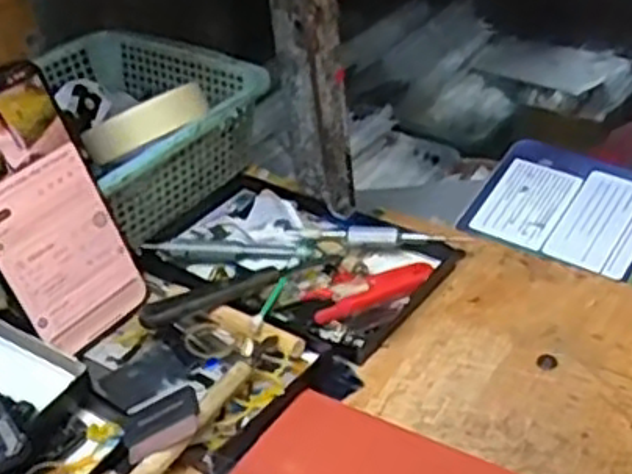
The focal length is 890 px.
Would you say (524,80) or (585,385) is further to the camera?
(524,80)

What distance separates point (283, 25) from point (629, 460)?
11.94 inches

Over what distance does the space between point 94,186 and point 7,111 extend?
6.6 centimetres

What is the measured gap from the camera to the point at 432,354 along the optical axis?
1.609 ft

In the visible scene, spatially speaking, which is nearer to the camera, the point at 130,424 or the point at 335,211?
the point at 130,424

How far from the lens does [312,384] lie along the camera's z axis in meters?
0.47

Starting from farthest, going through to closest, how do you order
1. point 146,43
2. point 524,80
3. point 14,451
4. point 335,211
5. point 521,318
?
point 524,80 → point 146,43 → point 335,211 → point 521,318 → point 14,451

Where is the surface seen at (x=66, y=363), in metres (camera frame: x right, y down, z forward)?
(-0.132, 0.067, 0.471)

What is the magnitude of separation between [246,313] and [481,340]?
13.4cm

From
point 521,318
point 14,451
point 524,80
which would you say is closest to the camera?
point 14,451

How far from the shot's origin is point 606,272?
0.54 meters

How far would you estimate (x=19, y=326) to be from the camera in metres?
0.49

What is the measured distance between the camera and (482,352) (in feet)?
1.60

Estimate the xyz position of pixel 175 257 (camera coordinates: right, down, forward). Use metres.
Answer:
(-0.088, 0.013, 0.559)

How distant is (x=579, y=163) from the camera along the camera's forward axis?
592 millimetres

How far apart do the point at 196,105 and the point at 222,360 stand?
18.7cm

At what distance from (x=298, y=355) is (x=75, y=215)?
0.486 feet

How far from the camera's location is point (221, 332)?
51.1cm

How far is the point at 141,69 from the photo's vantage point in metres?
0.69

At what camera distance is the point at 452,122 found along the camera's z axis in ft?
2.84

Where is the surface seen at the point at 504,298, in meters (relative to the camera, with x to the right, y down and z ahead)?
(0.111, 0.036, 0.518)

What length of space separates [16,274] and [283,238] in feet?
0.52

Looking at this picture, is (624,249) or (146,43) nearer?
(624,249)
